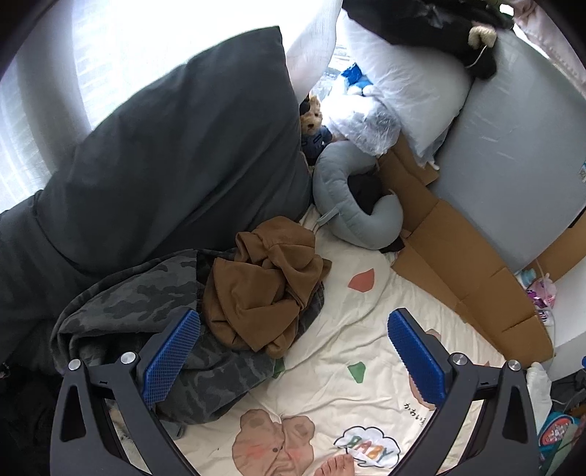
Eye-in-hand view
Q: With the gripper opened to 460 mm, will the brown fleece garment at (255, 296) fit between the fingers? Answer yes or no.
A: Yes.
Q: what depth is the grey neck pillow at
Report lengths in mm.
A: 506
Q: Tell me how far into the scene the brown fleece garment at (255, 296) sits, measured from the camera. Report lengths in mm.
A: 357
